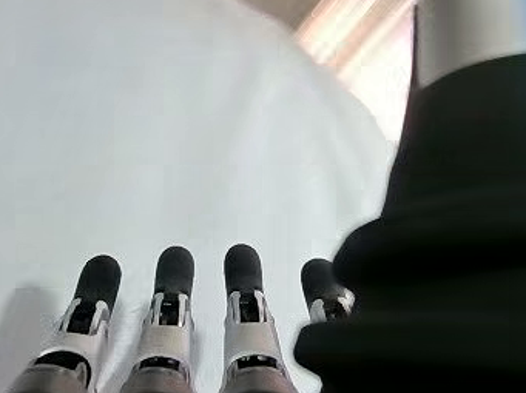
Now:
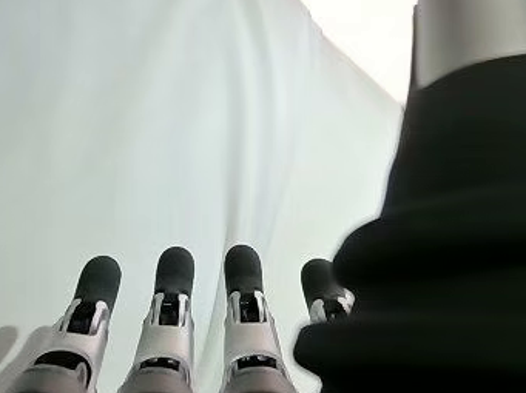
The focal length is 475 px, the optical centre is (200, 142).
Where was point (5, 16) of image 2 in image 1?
[107, 60]
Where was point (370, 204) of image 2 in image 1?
out of view
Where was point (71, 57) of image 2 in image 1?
[184, 112]
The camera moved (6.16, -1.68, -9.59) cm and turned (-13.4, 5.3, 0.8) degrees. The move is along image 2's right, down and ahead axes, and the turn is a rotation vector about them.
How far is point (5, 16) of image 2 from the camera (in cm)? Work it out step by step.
Match in image 1: (107, 60)
Lens distortion: small
Corrected for the turn = (107, 60) rotated by (13.4, -5.3, -0.8) degrees = (49, -63)
Shift in y = -63 - 16 = -79 px
Pixels from centre = -63 - 142 = -205 px
Depth = (focal length × move down - pixels from centre × move ahead) / shift = (475 × (-1.68) - (-205) × (-9.59)) / (-79) = (-798 - 1965.95) / (-79) = -2763.95 / (-79) = 35.0 cm
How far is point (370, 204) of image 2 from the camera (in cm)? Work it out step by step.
Match in image 1: out of view, so can't triangulate
Depth by eye ≈ 50.0 cm
